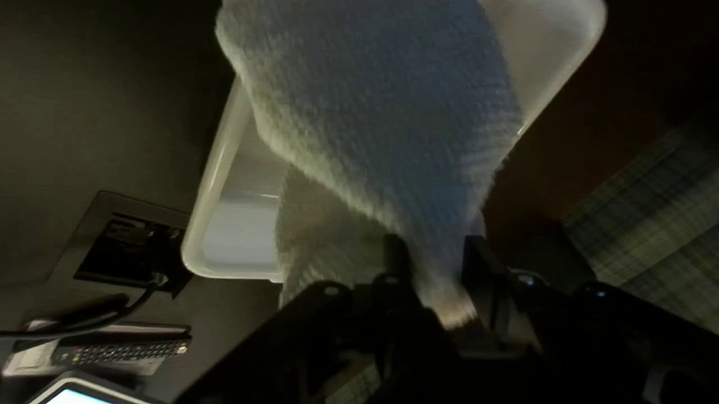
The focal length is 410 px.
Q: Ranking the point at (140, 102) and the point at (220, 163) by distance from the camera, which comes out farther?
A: The point at (140, 102)
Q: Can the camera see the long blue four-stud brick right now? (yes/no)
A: No
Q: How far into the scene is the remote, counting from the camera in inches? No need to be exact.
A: 24 inches
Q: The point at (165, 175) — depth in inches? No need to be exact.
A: 17 inches
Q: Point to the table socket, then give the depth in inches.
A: (131, 252), 19 inches
